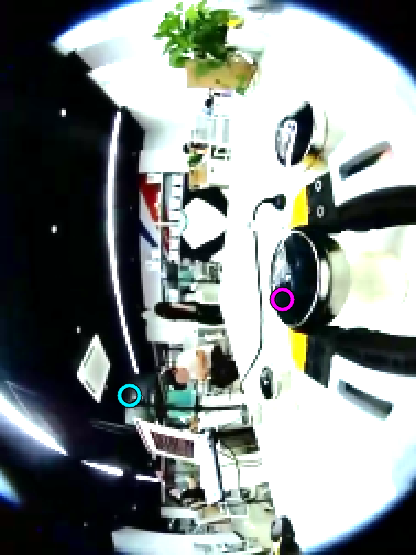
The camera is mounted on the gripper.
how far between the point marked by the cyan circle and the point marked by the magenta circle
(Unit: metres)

2.04 metres

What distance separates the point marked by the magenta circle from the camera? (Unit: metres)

0.10 metres

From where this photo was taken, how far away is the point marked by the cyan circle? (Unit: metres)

1.50 metres

